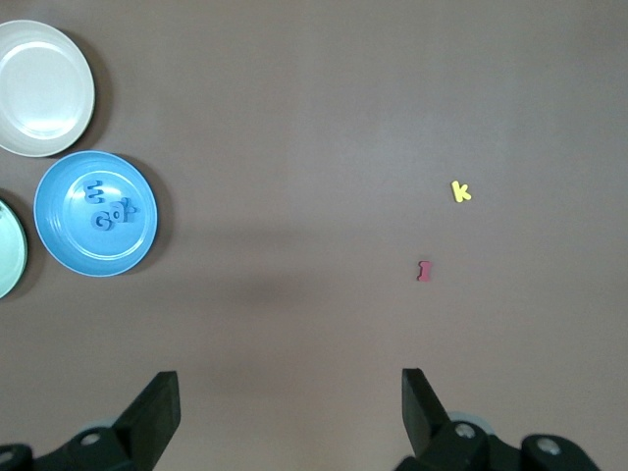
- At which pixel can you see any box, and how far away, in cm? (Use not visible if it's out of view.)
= not visible
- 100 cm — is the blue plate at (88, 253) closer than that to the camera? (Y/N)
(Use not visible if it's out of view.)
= Y.
